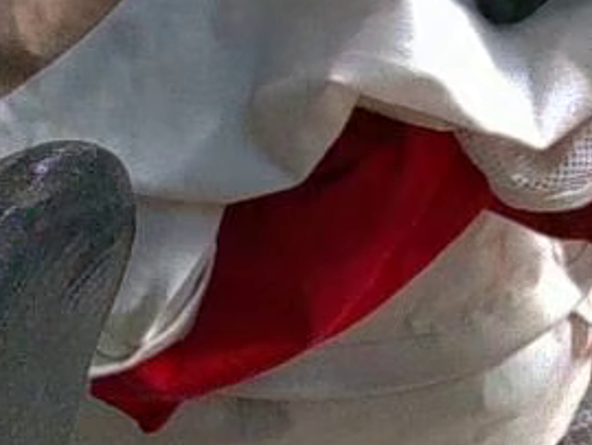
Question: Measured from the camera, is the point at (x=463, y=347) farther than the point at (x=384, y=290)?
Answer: Yes

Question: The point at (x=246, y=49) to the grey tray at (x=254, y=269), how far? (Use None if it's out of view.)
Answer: None

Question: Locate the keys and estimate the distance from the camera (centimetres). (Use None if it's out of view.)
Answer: None

